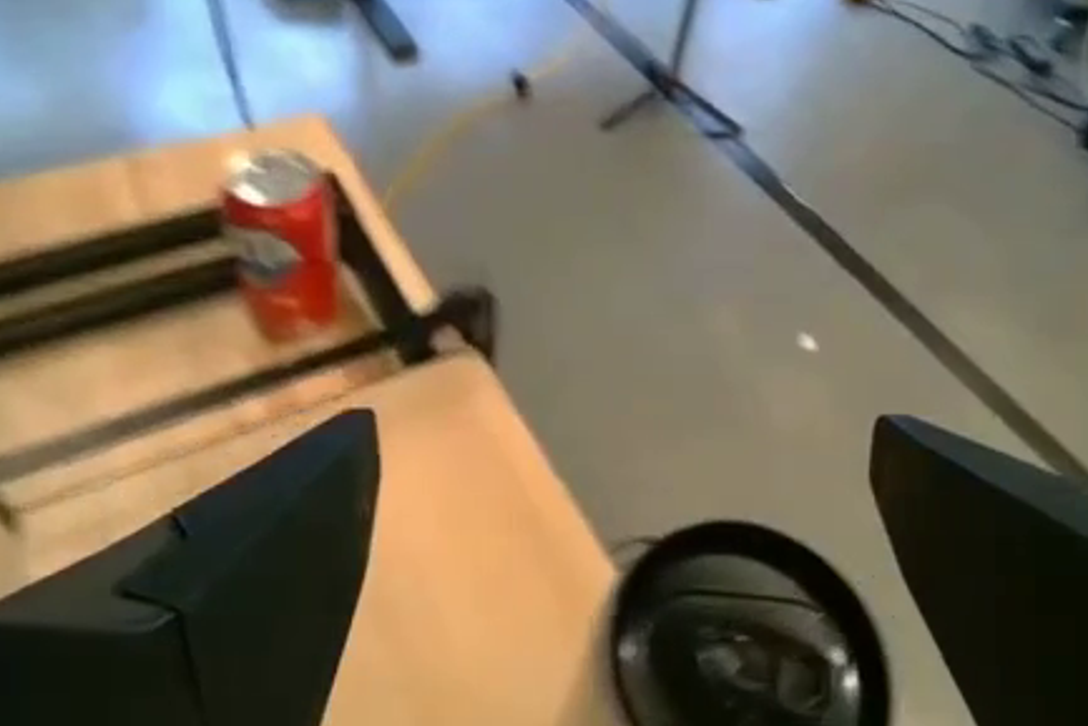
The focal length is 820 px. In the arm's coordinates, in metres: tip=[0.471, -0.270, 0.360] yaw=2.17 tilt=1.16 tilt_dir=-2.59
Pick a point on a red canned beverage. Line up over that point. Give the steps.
Red canned beverage: pixel (277, 192)
Where the gripper would land: (589, 630)
Gap right in the image ≈ -0.160 m
Gap up in the image ≈ 0.326 m
Image right, in the arm's axes = (cos(yaw), sin(yaw)) = (cos(2.17), sin(2.17)) = (-0.564, 0.826)
Image up, in the arm's axes = (-sin(yaw), cos(yaw)) = (-0.826, -0.564)
Move = gap right * image right + gap up * image up = -0.160 * (-0.564, 0.826) + 0.326 * (-0.826, -0.564) = (-0.179, -0.316) m
New position = tip + move = (0.471, -0.270) + (-0.179, -0.316) = (0.292, -0.586) m
Distance to move = sqrt((-0.179)^2 + (-0.316)^2) = 0.363 m
Lined up before moving (within 0.02 m)? 0.363 >= 0.02, so no
